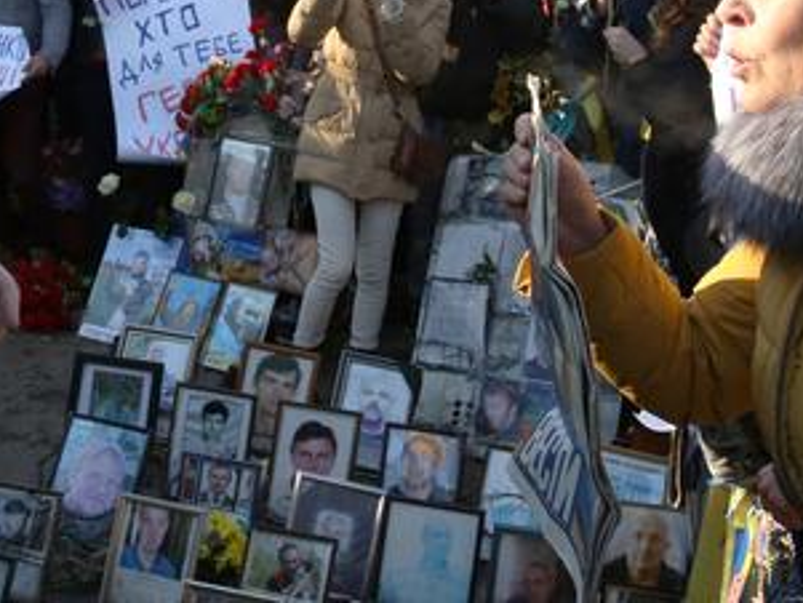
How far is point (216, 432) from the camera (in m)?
4.41
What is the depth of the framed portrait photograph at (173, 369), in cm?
507.4
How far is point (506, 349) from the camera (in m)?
5.49
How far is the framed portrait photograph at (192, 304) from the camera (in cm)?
569.5
